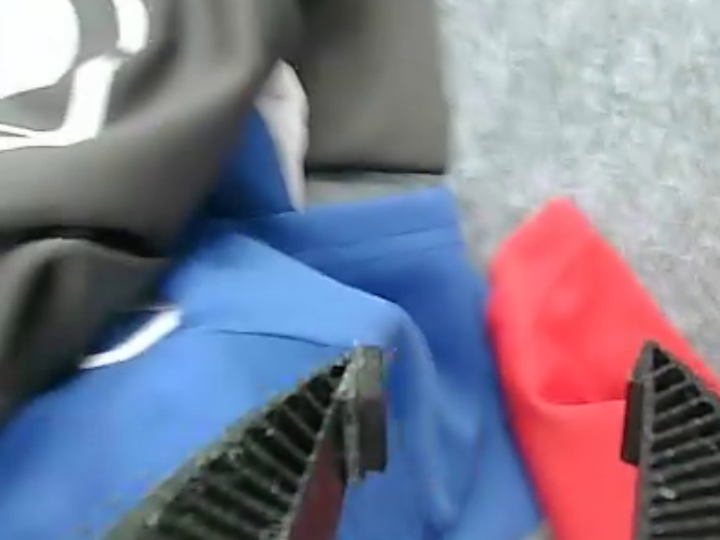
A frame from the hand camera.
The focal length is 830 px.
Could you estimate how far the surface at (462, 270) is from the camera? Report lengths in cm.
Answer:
About 24.8 cm.
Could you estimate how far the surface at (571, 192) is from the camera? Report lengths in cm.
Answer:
About 26.2 cm.
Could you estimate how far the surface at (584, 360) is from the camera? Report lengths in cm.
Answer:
About 25.2 cm.
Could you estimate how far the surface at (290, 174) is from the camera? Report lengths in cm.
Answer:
About 23.7 cm.
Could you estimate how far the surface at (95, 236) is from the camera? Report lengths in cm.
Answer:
About 16.1 cm.
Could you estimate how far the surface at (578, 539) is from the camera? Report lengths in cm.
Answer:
About 24.3 cm.
